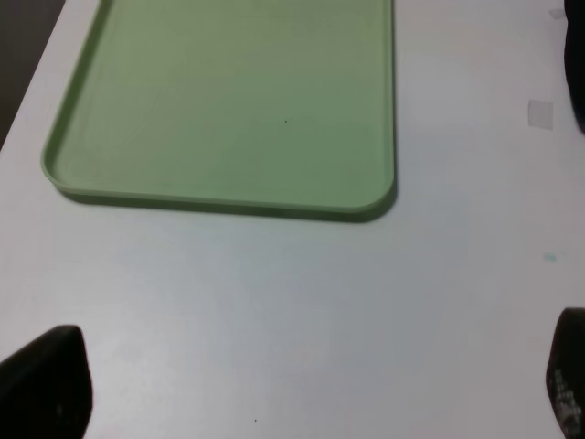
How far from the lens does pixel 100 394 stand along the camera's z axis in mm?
349

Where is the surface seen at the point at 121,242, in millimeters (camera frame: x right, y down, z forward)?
(-124, 19, 406)

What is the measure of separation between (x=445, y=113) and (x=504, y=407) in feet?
0.787

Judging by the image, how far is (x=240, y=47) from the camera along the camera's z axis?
1.671 feet

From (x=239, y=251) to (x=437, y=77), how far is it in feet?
0.793

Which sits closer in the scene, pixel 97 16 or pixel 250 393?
pixel 250 393

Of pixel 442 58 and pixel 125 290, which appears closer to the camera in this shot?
pixel 125 290

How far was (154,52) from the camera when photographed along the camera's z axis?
505mm

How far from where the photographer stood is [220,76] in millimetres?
490

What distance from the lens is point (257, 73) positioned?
19.38 inches

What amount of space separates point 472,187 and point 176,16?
315 mm

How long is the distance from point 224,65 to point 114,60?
0.098 m

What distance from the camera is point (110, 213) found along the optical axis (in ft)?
1.374

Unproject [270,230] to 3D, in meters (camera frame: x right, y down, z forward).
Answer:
(-0.016, 0.010, 0.412)

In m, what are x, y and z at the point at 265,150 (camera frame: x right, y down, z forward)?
(-0.021, -0.053, 0.448)

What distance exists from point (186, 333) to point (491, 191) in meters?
0.251

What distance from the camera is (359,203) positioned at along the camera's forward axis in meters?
0.421

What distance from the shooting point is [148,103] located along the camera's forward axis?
1.553 feet

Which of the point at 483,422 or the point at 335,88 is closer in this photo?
the point at 483,422

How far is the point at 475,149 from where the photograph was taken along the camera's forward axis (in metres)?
0.453
